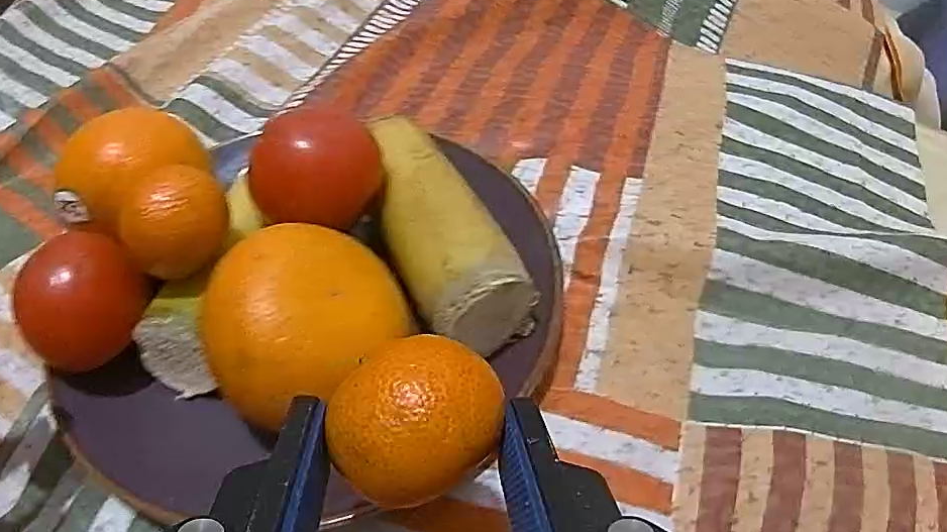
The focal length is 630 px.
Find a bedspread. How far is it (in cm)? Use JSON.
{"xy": [810, 351], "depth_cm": 19.6}
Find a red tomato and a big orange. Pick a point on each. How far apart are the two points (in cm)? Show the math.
Red tomato: pixel (316, 160), depth ≈ 19.1 cm
Big orange: pixel (300, 301), depth ≈ 16.1 cm
Gap in the image plane ≈ 4.2 cm
Depth gap = 19.1 - 16.1 = 3.0 cm
Distance = sqrt(gap in the image plane^2 + depth gap^2) = sqrt(4.2^2 + 3.0^2) = 5.2 cm
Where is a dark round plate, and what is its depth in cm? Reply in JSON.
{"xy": [165, 451], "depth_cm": 18.4}
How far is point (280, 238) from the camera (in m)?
0.173
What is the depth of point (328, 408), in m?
0.114
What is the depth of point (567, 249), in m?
0.227
